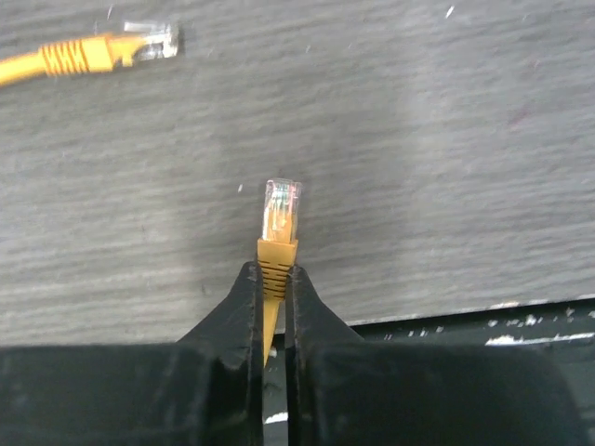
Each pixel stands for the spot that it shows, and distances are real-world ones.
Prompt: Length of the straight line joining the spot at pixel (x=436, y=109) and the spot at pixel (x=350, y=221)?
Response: 49 millimetres

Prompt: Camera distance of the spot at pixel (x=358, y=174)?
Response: 145 millimetres

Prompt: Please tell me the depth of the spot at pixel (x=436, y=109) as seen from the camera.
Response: 141 millimetres

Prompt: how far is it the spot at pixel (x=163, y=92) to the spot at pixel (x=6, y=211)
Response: 77 millimetres

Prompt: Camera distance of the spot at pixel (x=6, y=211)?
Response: 149 millimetres

